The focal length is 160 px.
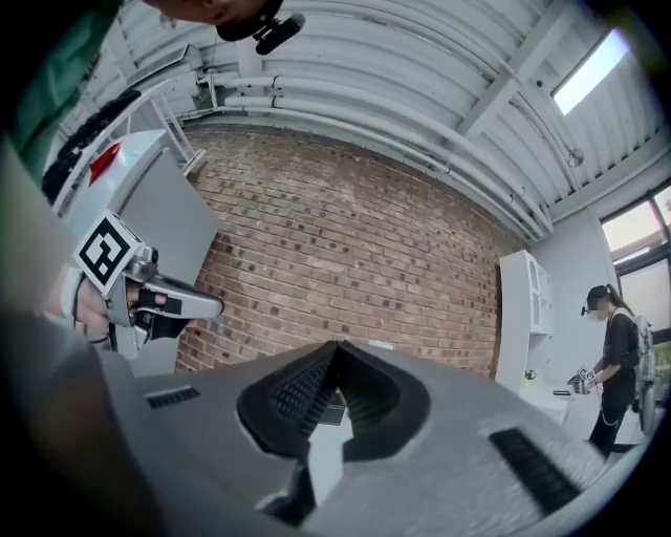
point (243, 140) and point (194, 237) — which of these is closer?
point (194, 237)

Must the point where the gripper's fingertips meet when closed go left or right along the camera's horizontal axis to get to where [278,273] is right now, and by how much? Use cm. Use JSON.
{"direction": "left", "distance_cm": 28.7}

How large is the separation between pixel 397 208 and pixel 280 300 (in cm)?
95.6

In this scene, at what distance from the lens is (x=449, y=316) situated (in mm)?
880

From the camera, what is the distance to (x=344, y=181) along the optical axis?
100.5cm

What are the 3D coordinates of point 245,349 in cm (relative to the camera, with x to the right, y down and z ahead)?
(-43.9, 39.8, 66.4)

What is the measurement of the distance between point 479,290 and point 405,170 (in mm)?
1154

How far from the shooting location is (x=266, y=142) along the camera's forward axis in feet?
3.322

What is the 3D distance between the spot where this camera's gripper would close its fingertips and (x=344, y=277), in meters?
0.731

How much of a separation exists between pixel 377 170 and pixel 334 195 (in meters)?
0.466

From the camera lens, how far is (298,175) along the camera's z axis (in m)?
0.962

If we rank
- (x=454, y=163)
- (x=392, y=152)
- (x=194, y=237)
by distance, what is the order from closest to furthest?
1. (x=194, y=237)
2. (x=454, y=163)
3. (x=392, y=152)

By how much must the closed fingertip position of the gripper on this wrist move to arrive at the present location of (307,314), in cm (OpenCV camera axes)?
(-13.1, 17.3, 65.3)

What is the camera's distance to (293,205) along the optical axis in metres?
0.898

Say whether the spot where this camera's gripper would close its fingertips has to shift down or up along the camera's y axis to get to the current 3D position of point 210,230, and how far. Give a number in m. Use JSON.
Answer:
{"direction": "up", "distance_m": 0.244}

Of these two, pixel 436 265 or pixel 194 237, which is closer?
pixel 194 237

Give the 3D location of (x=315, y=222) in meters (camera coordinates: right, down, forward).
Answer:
(-0.118, -0.265, 0.890)

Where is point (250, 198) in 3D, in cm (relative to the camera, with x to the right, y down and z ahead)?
(-53.0, -43.4, 86.5)

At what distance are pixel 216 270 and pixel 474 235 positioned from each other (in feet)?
6.332

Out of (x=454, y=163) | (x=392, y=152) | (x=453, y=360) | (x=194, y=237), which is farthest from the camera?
(x=392, y=152)

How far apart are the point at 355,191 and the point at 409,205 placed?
0.411 metres

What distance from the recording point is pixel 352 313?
795mm

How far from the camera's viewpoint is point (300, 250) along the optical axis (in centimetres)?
83.5

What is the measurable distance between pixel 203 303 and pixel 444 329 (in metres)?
1.150

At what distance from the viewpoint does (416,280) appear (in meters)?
0.902

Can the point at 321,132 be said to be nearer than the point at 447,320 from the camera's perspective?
No

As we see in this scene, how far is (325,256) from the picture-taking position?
84.9cm
